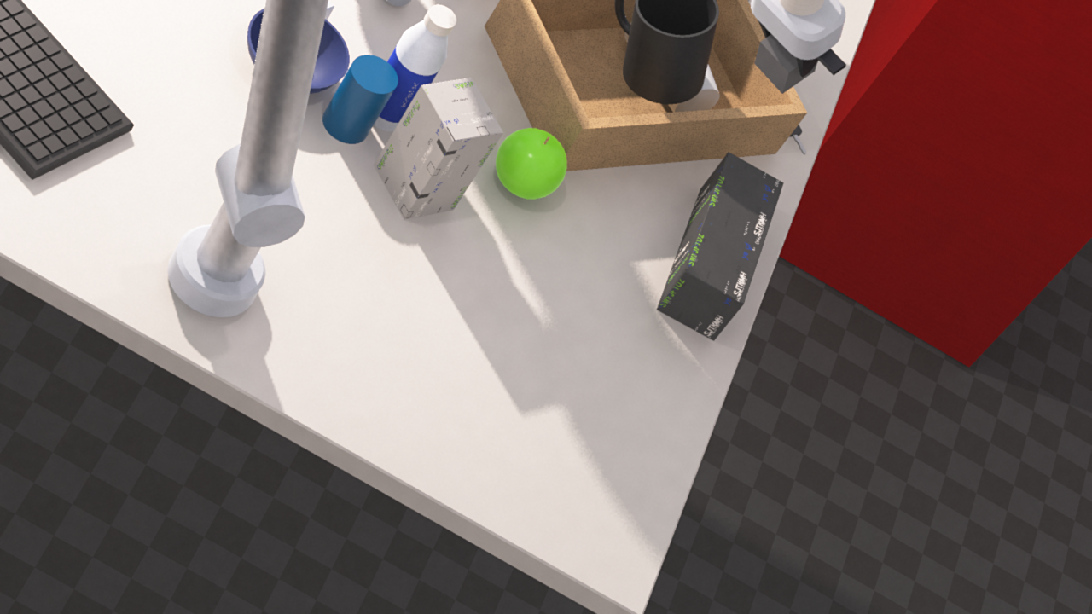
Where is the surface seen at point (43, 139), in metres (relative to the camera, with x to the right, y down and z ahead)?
(-0.481, -0.160, 2.614)

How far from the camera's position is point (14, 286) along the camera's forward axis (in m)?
3.704

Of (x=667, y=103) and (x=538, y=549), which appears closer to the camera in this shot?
(x=538, y=549)

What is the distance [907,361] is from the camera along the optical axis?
4349mm

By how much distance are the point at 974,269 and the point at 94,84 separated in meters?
1.930

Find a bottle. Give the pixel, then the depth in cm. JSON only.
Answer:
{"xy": [416, 62], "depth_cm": 275.1}

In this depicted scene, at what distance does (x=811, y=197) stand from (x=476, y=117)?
1.624 meters

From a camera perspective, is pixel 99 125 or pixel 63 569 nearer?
pixel 99 125

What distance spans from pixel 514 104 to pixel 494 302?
10.95 inches

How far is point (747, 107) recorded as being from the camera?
307.4cm

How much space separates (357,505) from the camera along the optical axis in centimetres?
373.1

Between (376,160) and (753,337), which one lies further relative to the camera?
(753,337)

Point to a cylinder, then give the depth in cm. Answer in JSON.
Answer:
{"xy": [360, 99], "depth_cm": 274.6}

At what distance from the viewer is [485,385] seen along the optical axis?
268.6 cm

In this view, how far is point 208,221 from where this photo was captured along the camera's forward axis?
2660mm

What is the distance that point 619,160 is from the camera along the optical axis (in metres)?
2.933

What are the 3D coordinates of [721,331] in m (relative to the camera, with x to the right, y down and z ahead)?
(0.182, 0.025, 2.838)

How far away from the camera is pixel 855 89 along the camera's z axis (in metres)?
4.177

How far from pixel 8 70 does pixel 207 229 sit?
25.4cm
